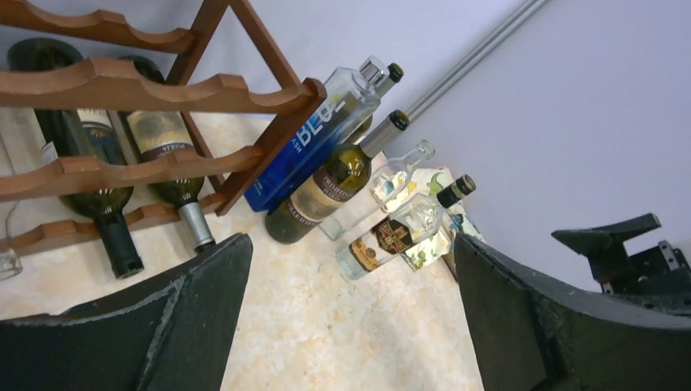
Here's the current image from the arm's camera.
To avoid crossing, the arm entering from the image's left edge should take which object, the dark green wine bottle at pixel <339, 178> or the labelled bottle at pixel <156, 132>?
the labelled bottle

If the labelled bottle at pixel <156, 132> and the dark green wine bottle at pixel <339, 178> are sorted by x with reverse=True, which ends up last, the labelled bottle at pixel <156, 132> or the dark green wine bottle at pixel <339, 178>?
the labelled bottle

